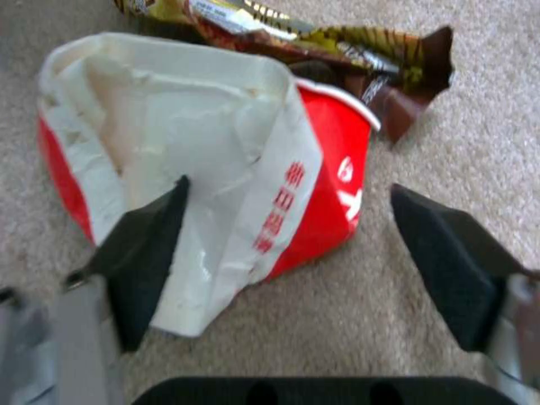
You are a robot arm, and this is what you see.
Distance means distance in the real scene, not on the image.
Can you measure the spot at pixel [487, 334] to the spot at pixel [480, 293]?
10mm
How far is the spot at pixel [502, 324] from me, looking through this camera?
[A] 137mm
[B] 430mm
[C] 243mm
[D] 78mm
[D]
Give an estimate of the distance between the spot at pixel [436, 240] and the spot at pixel [449, 275].
10mm
Tell me how far into the scene the spot at pixel [436, 240] sits, measured from the camera.
[A] 67mm
[B] 98mm
[B]
